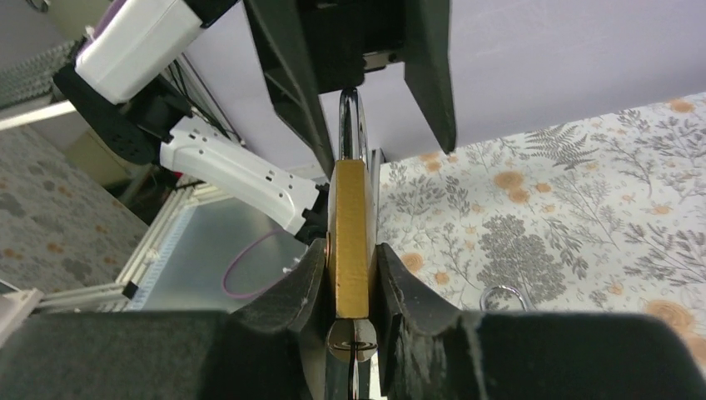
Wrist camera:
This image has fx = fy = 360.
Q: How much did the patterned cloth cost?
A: The photo can't show what the cloth cost.
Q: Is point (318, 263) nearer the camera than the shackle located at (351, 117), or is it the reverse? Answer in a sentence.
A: The closer one is point (318, 263).
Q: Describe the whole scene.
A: Dark gripper fingers in the foreground hold a narrow brass-coloured and silvery object. To the right is a pale surface with a grey and orange plant pattern, where a shiny metal loop can be seen. A white and black robot arm reaches in from the left, with a plain light wall behind.
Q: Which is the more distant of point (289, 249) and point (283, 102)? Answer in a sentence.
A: I think point (289, 249).
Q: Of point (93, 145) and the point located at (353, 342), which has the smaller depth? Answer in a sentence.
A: The nearer one is the point located at (353, 342).
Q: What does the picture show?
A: A black gripper holds a brass-coloured and silvery metal object over a table with a floral cloth, with a white and black robot arm nearby.
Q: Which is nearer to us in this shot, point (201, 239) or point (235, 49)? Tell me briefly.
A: Point (235, 49).
